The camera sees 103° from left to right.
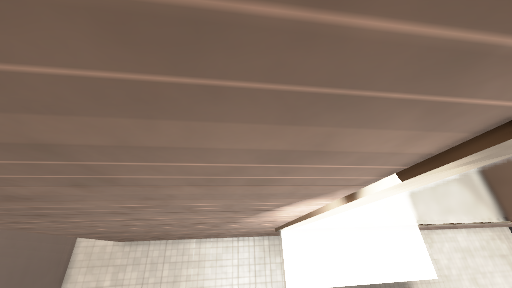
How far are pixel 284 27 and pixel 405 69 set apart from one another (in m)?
0.108

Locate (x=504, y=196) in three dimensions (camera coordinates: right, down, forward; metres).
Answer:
(0.717, 0.151, 0.591)

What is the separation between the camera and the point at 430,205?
2.220ft

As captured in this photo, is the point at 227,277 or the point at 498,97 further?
the point at 227,277

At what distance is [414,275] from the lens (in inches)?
48.56

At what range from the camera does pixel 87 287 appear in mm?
1643

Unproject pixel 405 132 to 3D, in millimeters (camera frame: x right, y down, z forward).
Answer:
(186, -14, 255)

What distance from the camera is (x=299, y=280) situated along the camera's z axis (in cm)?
113.4

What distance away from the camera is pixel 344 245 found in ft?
4.117

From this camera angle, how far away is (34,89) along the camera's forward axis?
16.5cm

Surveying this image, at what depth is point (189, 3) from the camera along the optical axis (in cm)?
11.3

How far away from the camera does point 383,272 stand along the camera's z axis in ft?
3.989

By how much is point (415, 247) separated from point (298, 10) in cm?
172.3

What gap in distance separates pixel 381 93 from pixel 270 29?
0.124 metres

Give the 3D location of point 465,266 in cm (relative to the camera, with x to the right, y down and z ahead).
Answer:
(220.9, 129.2, 216.1)

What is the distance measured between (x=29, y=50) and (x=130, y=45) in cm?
6.6

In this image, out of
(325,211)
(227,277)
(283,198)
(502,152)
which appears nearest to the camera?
(502,152)

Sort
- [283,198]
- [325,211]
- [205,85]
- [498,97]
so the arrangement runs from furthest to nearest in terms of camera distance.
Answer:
[325,211]
[283,198]
[498,97]
[205,85]

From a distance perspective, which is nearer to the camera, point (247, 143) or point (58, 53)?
point (58, 53)

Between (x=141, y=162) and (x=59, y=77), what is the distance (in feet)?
0.548

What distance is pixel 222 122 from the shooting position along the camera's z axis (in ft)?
0.715

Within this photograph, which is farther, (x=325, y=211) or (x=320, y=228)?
(x=320, y=228)

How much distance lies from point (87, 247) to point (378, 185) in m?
2.309
